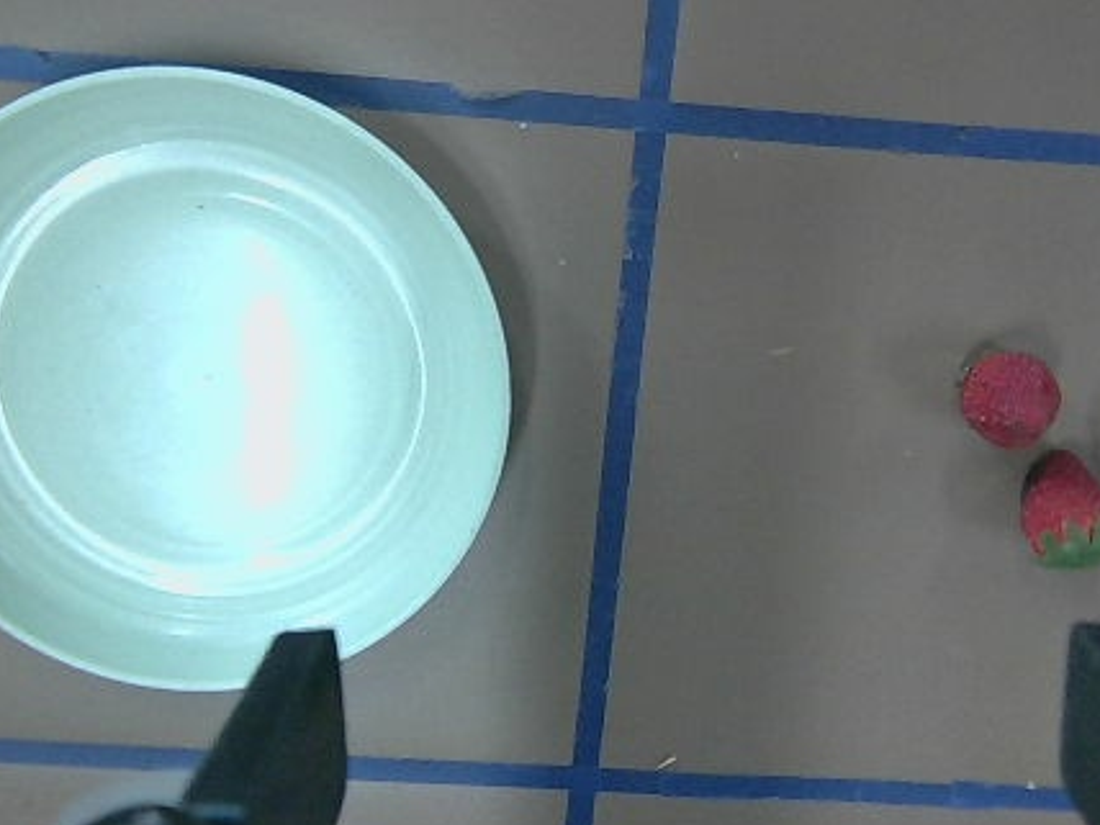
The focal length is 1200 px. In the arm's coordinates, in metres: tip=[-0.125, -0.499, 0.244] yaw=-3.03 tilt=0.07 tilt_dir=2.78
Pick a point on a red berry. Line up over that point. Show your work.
Red berry: pixel (1008, 391)
Going straight down, the gripper lands at: (620, 307)
Gap right in the image ≈ 0.123 m
Gap up in the image ≈ -0.026 m
Image right, in the arm's axes = (cos(yaw), sin(yaw)) = (cos(-3.03), sin(-3.03)) = (-0.994, -0.111)
Image up, in the arm's axes = (-sin(yaw), cos(yaw)) = (0.111, -0.994)
Move = gap right · image right + gap up · image up = 0.123 · (-0.994, -0.111) + (-0.026) · (0.111, -0.994) = (-0.125, 0.012) m
New position = tip + move = (-0.125, -0.499) + (-0.125, 0.012) = (-0.250, -0.487) m
Length of the move = √((-0.125)² + 0.012²) = 0.126 m
Lined up already (within 0.02 m)? 0.126 ≥ 0.02, so no
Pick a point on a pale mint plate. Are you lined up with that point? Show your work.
Pale mint plate: pixel (186, 361)
Going straight down, the gripper lands at: (620, 307)
Gap right in the image ≈ -0.142 m
Gap up in the image ≈ -0.012 m
Image right, in the arm's axes = (cos(yaw), sin(yaw)) = (cos(-3.03), sin(-3.03)) = (-0.994, -0.111)
Image up, in the arm's axes = (-sin(yaw), cos(yaw)) = (0.111, -0.994)
Move = gap right · image right + gap up · image up = -0.142 · (-0.994, -0.111) + (-0.012) · (0.111, -0.994) = (0.140, 0.028) m
New position = tip + move = (-0.125, -0.499) + (0.140, 0.028) = (0.015, -0.471) m
Length of the move = √(0.140² + 0.028²) = 0.143 m
Lined up (within 0.02 m)? 0.143 ≥ 0.02, so no
